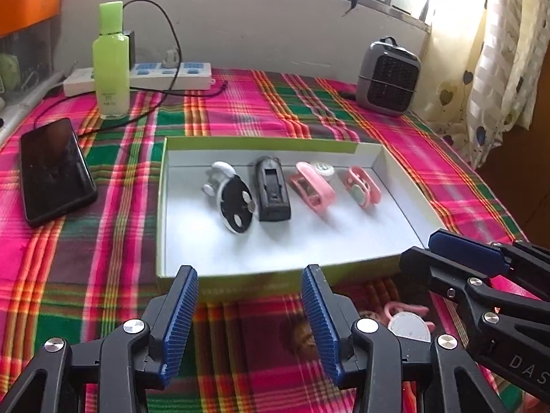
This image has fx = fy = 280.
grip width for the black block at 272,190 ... 1 inch
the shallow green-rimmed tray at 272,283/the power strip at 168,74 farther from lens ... the power strip
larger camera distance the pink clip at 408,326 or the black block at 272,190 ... the black block
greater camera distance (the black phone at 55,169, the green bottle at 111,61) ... the green bottle
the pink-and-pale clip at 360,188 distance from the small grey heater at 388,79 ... 12 inches
